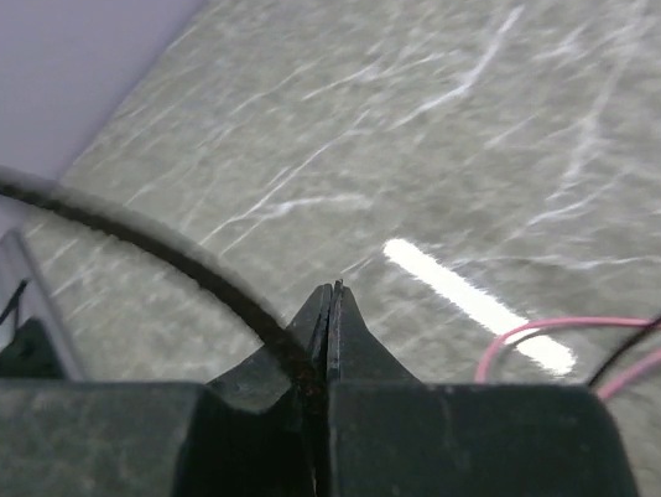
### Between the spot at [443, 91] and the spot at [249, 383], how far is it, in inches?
16.0 inches.

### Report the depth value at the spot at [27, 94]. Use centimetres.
64.8 centimetres.

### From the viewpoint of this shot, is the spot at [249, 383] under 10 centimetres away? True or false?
True.

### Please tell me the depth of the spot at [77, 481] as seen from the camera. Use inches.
1.2 inches.

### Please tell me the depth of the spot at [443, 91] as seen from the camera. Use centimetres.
43.1 centimetres.

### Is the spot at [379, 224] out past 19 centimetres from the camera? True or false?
True.

